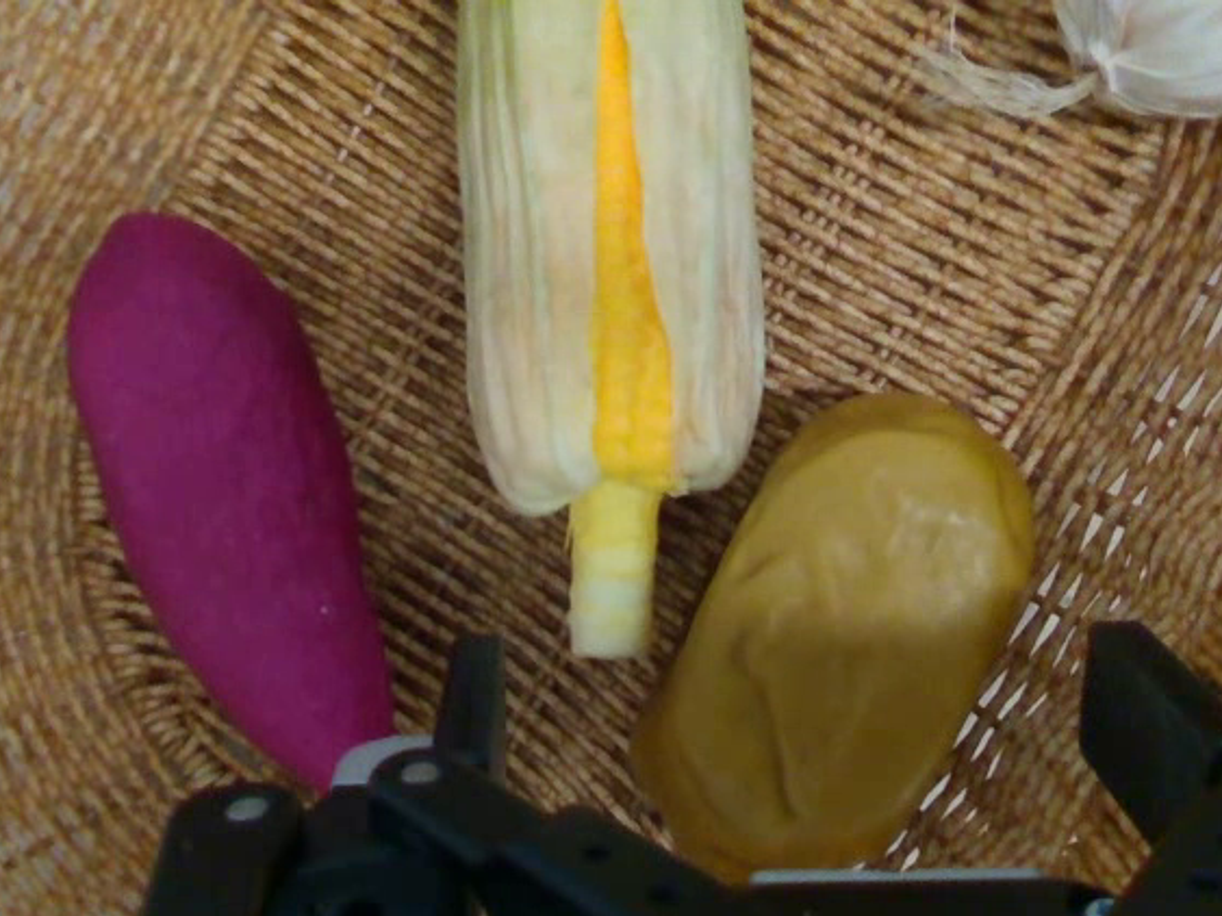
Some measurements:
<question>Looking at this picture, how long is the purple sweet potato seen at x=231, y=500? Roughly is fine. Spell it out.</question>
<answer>Eleven centimetres.</answer>
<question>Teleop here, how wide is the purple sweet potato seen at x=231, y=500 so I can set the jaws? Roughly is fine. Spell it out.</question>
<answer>Four centimetres.</answer>
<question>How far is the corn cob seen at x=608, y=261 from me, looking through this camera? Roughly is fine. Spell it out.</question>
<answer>Twenty-two centimetres.</answer>
